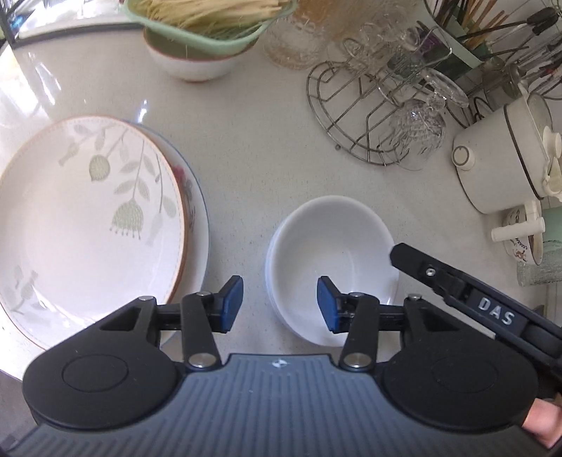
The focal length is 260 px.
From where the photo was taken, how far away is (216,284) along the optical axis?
222mm

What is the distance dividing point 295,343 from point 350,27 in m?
0.354

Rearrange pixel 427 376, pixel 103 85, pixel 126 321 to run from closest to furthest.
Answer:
pixel 427 376
pixel 126 321
pixel 103 85

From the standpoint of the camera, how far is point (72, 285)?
17.1 centimetres

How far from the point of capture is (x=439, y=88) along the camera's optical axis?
209mm

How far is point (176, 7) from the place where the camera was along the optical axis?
15.5cm

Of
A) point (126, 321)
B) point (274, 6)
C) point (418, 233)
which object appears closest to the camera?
point (126, 321)

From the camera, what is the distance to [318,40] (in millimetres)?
256

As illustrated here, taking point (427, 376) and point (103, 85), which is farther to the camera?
point (103, 85)

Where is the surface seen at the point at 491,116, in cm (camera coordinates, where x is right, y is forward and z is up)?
(35.1, 30.9, 17.3)

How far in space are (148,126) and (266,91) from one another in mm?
138

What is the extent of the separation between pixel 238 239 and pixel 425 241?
246 millimetres

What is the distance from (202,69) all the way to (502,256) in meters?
0.608

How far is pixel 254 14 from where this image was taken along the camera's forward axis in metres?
0.156

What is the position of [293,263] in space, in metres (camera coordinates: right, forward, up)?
(0.010, 0.200, -0.032)

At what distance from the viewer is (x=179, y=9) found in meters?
0.156

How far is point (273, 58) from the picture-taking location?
29.2cm

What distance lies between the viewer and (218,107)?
0.846 ft

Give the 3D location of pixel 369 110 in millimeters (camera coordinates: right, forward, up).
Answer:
(122, 327, 151)

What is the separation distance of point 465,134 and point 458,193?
11.1 cm

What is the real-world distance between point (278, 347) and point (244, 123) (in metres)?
0.227

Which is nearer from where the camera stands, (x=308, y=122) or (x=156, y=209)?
(x=156, y=209)
